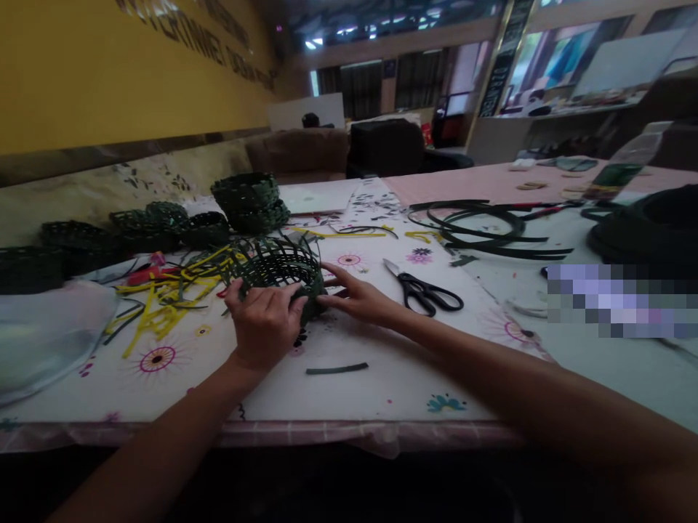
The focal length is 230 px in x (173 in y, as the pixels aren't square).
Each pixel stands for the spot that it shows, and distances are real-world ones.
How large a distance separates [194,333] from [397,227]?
0.581 metres

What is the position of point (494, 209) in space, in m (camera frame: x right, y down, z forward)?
(0.408, -0.194, 0.729)

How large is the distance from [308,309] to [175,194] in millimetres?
1132

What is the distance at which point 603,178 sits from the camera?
69.0 centimetres

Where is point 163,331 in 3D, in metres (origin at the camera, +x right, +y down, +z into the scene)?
(-0.335, 0.168, 0.357)

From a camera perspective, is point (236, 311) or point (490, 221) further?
point (490, 221)

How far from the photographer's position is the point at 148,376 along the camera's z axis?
28.7 cm

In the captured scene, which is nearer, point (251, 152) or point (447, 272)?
point (447, 272)

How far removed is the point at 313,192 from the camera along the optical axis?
1004 millimetres

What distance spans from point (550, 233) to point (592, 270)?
212 millimetres

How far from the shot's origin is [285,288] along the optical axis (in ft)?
0.891

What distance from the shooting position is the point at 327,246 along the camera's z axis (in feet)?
1.955

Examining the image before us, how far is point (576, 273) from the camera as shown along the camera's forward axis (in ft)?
1.450

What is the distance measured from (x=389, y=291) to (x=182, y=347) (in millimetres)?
377

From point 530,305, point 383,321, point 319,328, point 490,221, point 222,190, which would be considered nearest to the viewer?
point 383,321

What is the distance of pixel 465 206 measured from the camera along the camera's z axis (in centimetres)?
76.2

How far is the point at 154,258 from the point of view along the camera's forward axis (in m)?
0.554

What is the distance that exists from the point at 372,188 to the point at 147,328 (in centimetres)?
97.8

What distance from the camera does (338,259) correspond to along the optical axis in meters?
0.532

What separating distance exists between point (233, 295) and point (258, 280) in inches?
6.45

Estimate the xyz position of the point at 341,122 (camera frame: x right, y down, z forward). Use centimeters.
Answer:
(-11.0, -211.1, 266.5)

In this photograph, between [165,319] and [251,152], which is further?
[251,152]

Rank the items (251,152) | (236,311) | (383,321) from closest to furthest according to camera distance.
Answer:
(236,311) < (383,321) < (251,152)
